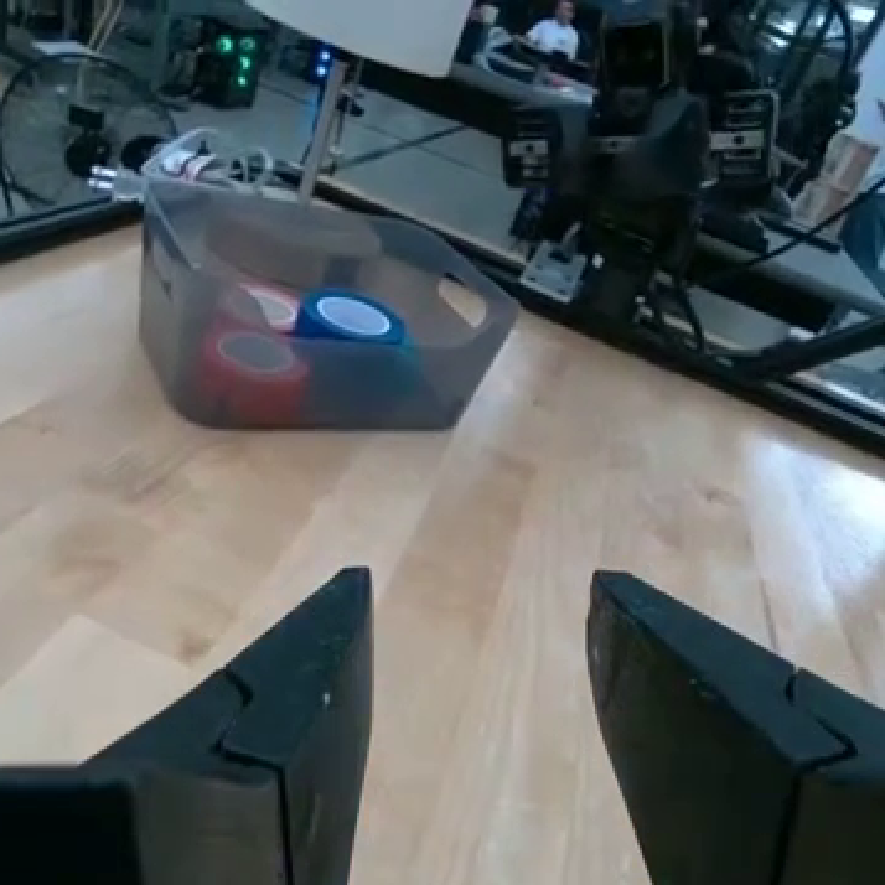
1. aligned with the grey bin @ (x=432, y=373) within 30 mm?
no
2. With 800 mm more along my pointing direction, would I still be short of the grey bin?
no
